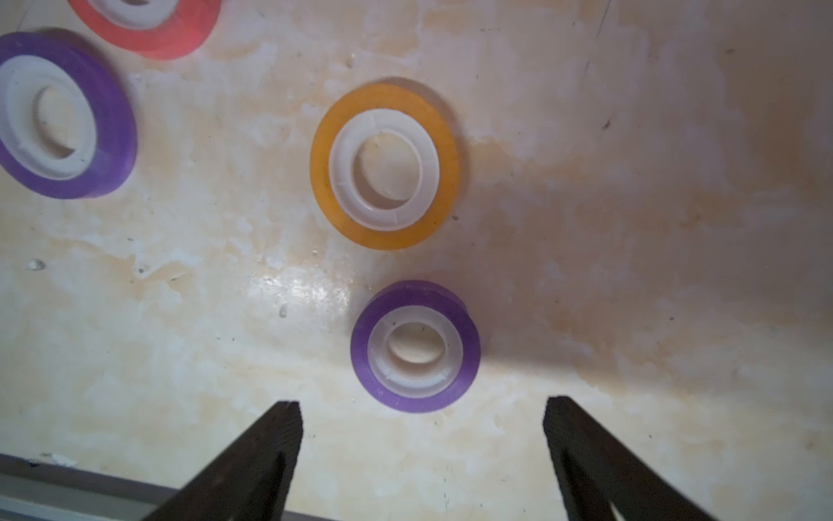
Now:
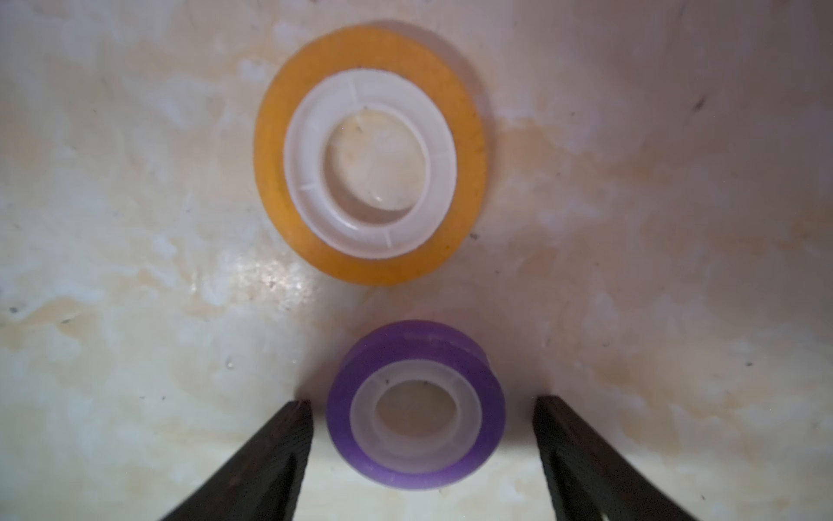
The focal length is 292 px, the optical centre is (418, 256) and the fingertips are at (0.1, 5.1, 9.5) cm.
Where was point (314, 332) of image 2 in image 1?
[343, 288]
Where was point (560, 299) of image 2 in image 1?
[520, 265]
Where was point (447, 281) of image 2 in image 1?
[437, 251]
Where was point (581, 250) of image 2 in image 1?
[532, 228]
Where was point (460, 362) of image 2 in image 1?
[447, 308]
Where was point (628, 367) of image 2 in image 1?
[575, 319]
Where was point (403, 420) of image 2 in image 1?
[406, 357]
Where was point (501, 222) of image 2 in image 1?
[474, 208]
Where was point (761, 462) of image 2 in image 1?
[693, 403]
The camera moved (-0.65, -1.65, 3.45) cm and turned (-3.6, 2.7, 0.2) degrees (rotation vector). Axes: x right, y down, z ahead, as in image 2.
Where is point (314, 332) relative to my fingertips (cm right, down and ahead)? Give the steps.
In image 1: (343, 288)
Lens distortion: small
Corrected for the turn = (343, 288) rotated by (3.6, -2.7, -0.2) degrees = (329, 270)
Disparity in y = 270 - 332 = -62 px
Pixels from centre = 270 - 256 = 14 px
Depth = (focal length · move down - pixels from centre · move ahead) / disparity = (292 · (-1.65) - 14 · 3.45) / (-62) = (-481.8 - 48.3) / (-62) = -530.1 / (-62) = 8.6 cm
Right of the camera = (x - centre x) · depth / focal length = (314 - 418) · 8.6 / 292 = -3.1 cm
Down from the camera = (y - centre y) · depth / focal length = (332 - 256) · 8.6 / 292 = 2.2 cm
Offset = (right, down, depth) - fingertips = (-3.1, 2.2, 8.6) - (0.1, 5.1, 9.5) = (-3.2, -2.9, -0.9) cm
Between the fingers? no
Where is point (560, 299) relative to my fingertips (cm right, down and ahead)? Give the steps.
In image 1: (520, 265)
Lens distortion: small
Corrected for the turn = (520, 265) rotated by (3.6, -2.7, -0.2) degrees = (505, 246)
Disparity in x = 505 - 560 = -55 px
Pixels from centre = 505 - 418 = 87 px
Depth = (focal length · move right - pixels from centre · move ahead) / disparity = (292 · (-0.65) - 87 · 3.45) / (-55) = (-189.8 - 300.15) / (-55) = -489.95 / (-55) = 8.9 cm
Right of the camera = (x - centre x) · depth / focal length = (560 - 418) · 8.9 / 292 = 4.3 cm
Down from the camera = (y - centre y) · depth / focal length = (299 - 256) · 8.9 / 292 = 1.3 cm
Offset = (right, down, depth) - fingertips = (4.3, 1.3, 8.9) - (0.1, 5.1, 9.5) = (4.2, -3.8, -0.6) cm
Between the fingers? no
